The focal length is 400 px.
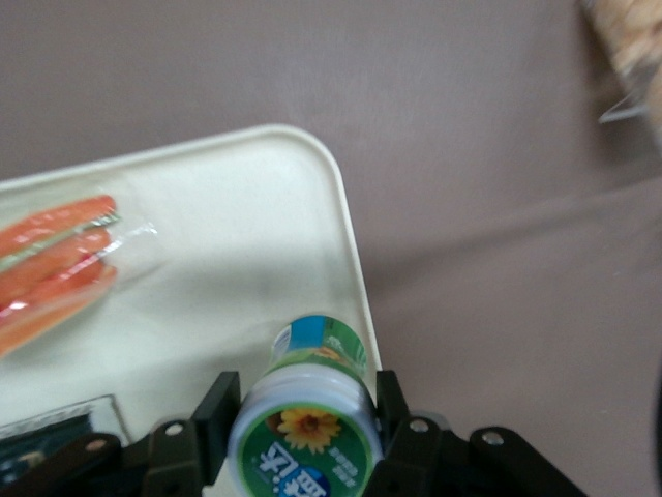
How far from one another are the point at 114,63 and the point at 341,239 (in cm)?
15.1

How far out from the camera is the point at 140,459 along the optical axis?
0.325 feet

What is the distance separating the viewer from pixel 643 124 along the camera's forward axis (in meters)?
0.23

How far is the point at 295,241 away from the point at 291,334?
5.3 cm

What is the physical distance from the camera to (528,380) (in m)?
0.24

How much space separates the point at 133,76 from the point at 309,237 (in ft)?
0.41

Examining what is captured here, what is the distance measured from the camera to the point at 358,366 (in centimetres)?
18.5

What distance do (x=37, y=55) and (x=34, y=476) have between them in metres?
0.21

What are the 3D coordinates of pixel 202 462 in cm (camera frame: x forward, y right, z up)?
(10.8, -3.6, -5.8)

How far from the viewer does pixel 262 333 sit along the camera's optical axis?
0.23 m

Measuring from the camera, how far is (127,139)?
212 mm

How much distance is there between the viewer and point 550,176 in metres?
0.23

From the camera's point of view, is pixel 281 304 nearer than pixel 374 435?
No

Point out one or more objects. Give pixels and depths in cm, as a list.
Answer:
- green gum (305, 424): 13.3 cm
- cream tray (208, 237): 21.8 cm

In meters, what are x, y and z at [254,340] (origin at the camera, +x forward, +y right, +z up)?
(0.227, -0.046, -0.052)

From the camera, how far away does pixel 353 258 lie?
221 millimetres

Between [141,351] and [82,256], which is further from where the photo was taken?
[141,351]
